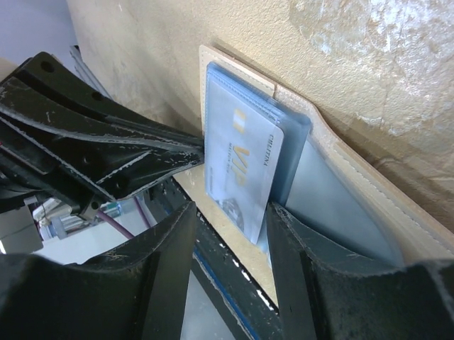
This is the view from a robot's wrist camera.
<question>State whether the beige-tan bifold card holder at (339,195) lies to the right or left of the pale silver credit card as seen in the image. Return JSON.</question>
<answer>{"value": "right"}</answer>
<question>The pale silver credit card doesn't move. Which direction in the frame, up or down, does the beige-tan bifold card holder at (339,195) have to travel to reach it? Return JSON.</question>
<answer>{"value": "up"}</answer>
